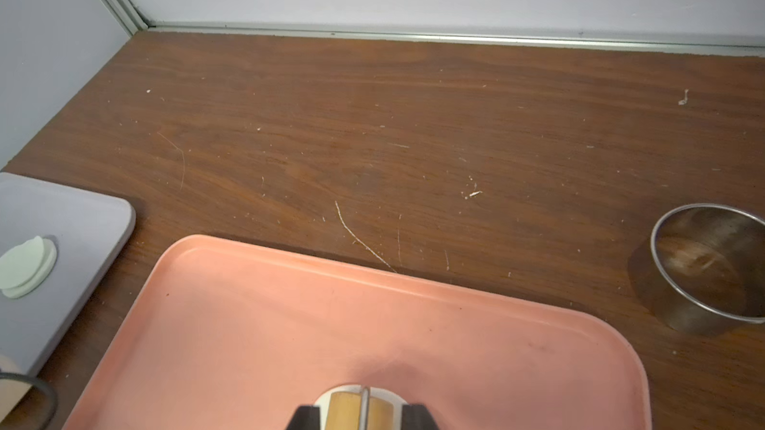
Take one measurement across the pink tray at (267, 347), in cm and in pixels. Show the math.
Real size ≈ 41.7 cm
Edge pixels: (90, 380), (646, 380)
Apparent size = 646 - 90 = 556 px
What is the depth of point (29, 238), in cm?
41.0
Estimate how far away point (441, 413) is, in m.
0.22
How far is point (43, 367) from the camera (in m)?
0.31
